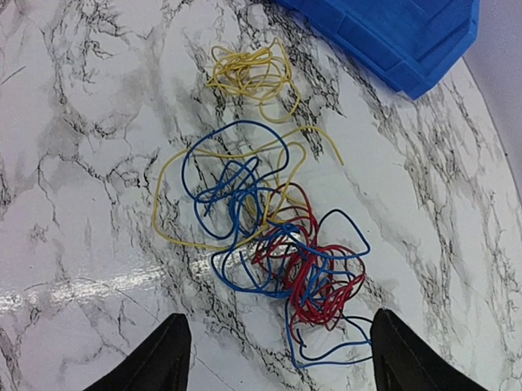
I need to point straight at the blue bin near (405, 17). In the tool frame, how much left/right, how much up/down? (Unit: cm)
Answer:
Right: 18.1 cm; up: 12.3 cm.
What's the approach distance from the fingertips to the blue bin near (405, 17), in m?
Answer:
0.376 m.
